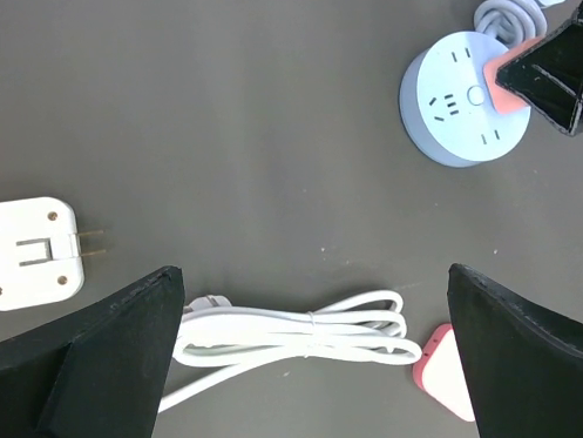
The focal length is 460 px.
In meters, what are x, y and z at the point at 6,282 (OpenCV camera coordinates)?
(-0.170, 0.038, 0.279)

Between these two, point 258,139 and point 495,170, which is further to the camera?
point 495,170

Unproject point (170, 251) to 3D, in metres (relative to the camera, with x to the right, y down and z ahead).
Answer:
(-0.082, 0.022, 0.316)

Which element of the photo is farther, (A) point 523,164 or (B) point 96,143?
(A) point 523,164

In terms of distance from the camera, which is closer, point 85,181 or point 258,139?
point 85,181

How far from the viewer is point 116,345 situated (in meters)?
0.102

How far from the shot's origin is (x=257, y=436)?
12.69 inches

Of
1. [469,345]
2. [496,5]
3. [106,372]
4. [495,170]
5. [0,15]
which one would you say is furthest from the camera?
[495,170]

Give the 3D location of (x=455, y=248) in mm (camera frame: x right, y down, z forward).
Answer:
(132, 24, 363)

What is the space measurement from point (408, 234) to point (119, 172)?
0.708 ft

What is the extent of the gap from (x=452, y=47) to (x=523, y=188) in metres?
0.135

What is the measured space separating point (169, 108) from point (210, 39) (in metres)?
0.059

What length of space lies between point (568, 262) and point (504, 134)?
0.135 m

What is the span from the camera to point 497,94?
33.6cm

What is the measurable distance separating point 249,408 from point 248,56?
25.0cm

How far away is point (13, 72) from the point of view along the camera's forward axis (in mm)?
300

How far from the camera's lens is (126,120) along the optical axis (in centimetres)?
31.3

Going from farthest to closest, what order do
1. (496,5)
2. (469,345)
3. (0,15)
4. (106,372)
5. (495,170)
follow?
(495,170) → (496,5) → (0,15) → (469,345) → (106,372)

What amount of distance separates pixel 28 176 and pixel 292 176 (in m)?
0.174

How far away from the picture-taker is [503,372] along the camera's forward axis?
4.01 inches

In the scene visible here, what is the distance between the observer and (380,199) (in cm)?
35.1

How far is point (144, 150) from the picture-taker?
0.315 meters

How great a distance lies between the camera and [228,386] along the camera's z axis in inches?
12.59
